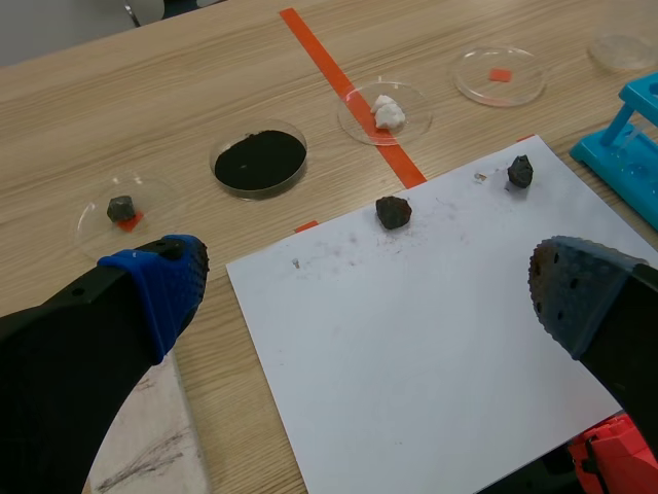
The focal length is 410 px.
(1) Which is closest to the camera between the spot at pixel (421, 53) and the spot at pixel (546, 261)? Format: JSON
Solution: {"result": "spot at pixel (546, 261)"}
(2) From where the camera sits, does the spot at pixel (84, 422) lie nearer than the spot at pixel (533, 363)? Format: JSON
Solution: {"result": true}
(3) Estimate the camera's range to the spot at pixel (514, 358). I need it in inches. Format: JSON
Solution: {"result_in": 10.6}
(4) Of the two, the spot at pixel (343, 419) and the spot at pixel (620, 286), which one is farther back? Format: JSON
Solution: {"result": "spot at pixel (343, 419)"}
